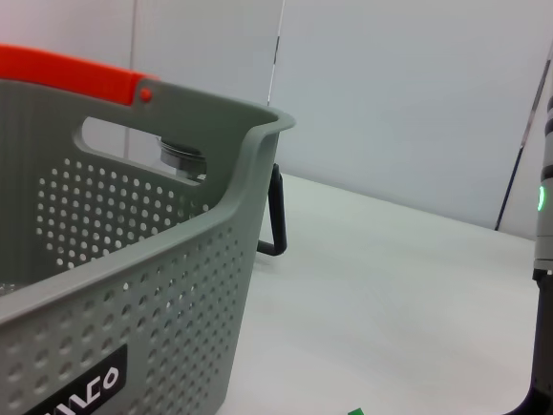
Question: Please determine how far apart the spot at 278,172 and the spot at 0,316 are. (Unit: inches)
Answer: Roughly 15.8 inches.

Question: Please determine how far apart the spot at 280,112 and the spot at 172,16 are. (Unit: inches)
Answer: Roughly 14.4 inches.

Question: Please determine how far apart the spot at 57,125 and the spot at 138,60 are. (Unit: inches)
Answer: Roughly 8.3 inches.

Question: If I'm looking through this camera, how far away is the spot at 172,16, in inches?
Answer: Roughly 25.7 inches.

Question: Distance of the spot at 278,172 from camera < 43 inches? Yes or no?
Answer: Yes.

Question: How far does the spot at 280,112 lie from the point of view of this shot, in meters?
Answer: Roughly 0.345 meters.

